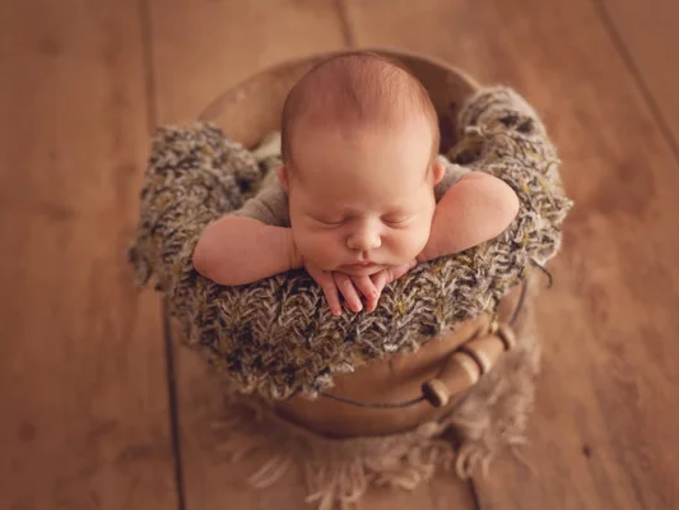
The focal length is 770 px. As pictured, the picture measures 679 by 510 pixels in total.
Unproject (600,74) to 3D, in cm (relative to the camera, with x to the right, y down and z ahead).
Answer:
(39, -27, 115)

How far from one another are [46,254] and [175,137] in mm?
358

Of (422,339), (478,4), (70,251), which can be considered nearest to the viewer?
(422,339)

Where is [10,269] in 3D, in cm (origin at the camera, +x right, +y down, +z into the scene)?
(-43, 2, 102)

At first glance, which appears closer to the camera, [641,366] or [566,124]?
[641,366]

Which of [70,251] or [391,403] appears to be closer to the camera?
[391,403]

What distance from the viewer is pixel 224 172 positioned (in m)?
0.79

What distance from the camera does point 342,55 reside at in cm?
61

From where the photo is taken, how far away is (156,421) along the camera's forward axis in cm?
90

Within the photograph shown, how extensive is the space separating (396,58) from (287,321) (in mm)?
380

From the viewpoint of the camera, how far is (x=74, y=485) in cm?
86

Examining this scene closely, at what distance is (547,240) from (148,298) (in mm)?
522

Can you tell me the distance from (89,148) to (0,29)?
0.33 m

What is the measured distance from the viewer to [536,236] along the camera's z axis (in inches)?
26.9

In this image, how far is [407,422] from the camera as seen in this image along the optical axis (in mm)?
798

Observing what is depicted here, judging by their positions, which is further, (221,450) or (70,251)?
(70,251)

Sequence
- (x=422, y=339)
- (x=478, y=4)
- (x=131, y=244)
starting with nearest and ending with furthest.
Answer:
(x=422, y=339) < (x=131, y=244) < (x=478, y=4)

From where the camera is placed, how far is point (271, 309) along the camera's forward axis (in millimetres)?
624

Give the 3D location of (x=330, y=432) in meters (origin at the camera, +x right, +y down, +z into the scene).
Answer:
(-0.01, 0.19, 0.83)

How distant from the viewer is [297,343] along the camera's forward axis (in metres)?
0.63

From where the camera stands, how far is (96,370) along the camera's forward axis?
932 mm

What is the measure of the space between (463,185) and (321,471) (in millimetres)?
366

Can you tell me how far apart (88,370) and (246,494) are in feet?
0.83
